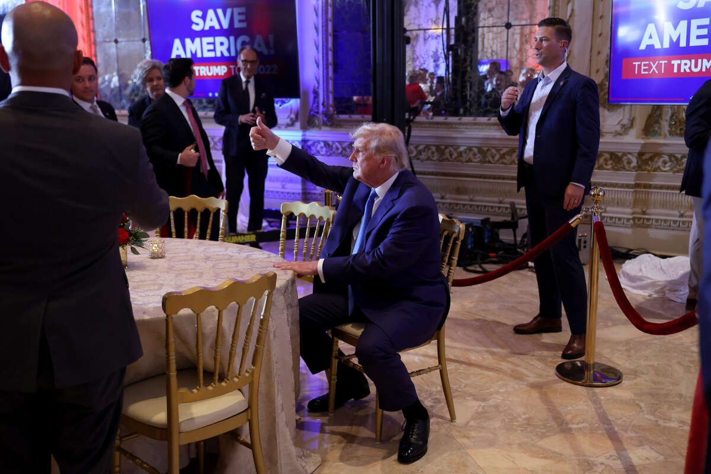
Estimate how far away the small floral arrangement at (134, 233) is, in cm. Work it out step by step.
Endpoints: (118, 226), (144, 248)
Physical size ≈ 12.7 cm
Apparent size = √((144 − 118)² + (248 − 226)²) = 34 px
Focal length ≈ 680 px
Depth = focal length × physical size / apparent size = 680 × 12.7 / 34 = 254.0 cm
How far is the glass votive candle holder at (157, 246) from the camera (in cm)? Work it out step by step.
Endpoints: (156, 237), (156, 258)
Physical size ≈ 8.7 cm
Apparent size = 258 − 237 = 21 px
Depth = focal length × physical size / apparent size = 680 × 8.7 / 21 = 281.7 cm
